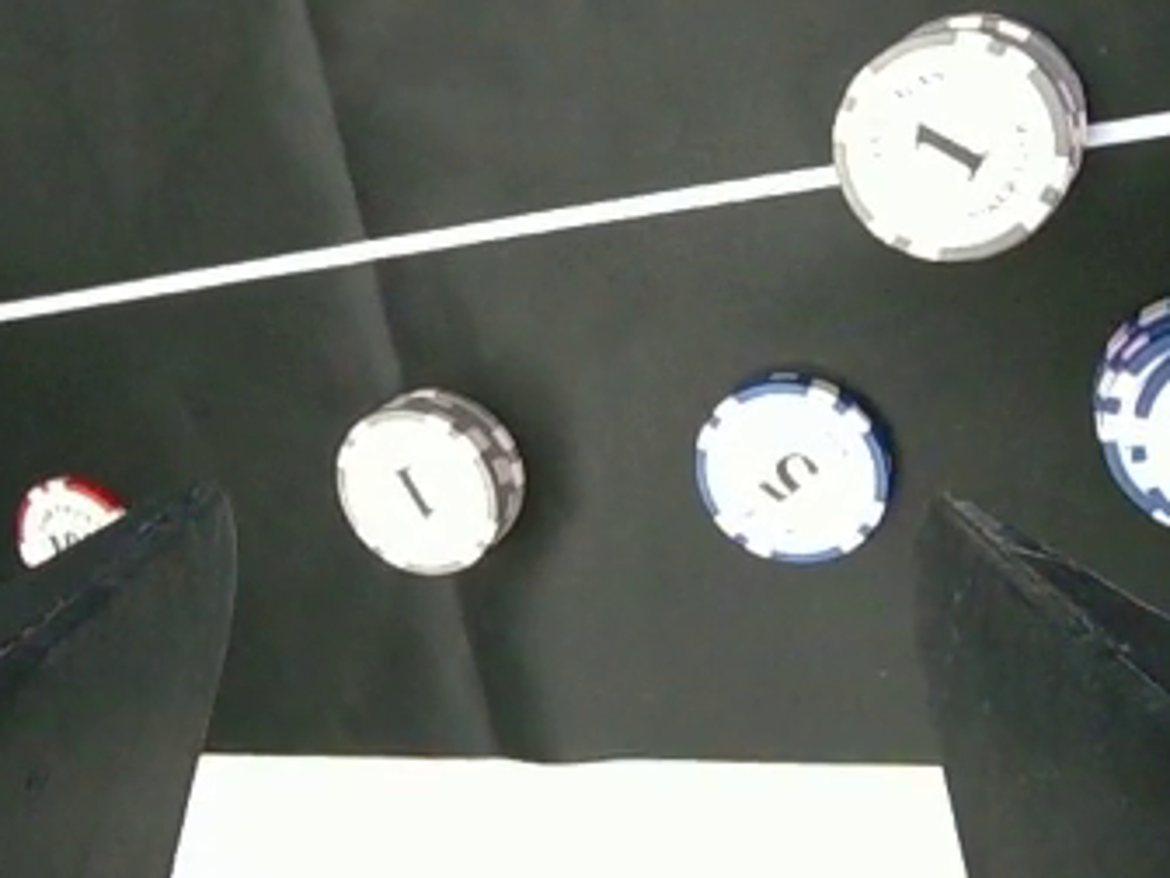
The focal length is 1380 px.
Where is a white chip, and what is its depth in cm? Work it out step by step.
Location: (959, 137)
Endpoints: (833, 141), (1081, 141)
Span in pixels = 1081 − 833 = 248 px
True span ≈ 4.1 cm
Distance from the camera = focal length × true span / span in pixels = 1380 × 4.1 / 248 = 22.8 cm
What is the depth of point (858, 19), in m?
0.252
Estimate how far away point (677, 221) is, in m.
0.277
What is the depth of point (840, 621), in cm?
29.3
